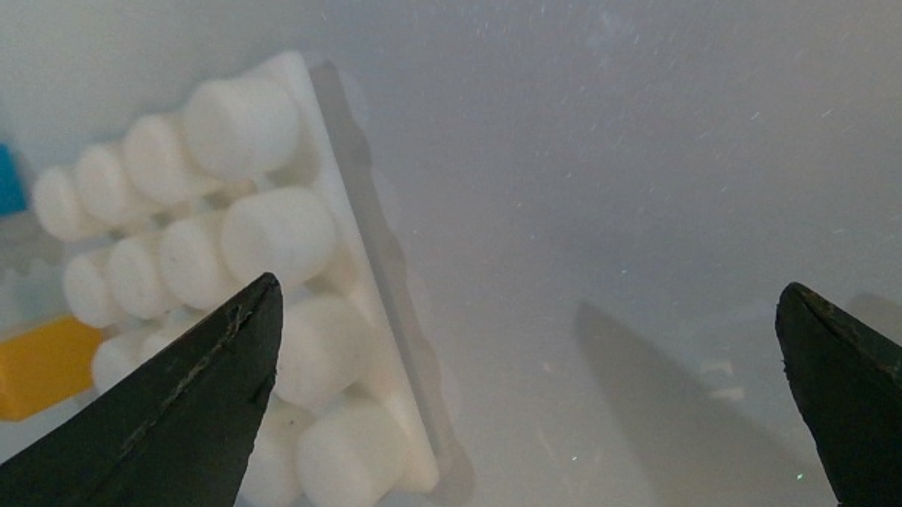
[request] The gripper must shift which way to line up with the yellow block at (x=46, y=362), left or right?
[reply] left
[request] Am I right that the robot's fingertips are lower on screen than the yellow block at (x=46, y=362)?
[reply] no
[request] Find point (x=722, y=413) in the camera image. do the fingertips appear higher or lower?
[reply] higher
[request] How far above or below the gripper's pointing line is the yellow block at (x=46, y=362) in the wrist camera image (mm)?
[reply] 105 mm down
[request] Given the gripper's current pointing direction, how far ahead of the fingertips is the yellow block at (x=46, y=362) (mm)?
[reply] 80 mm
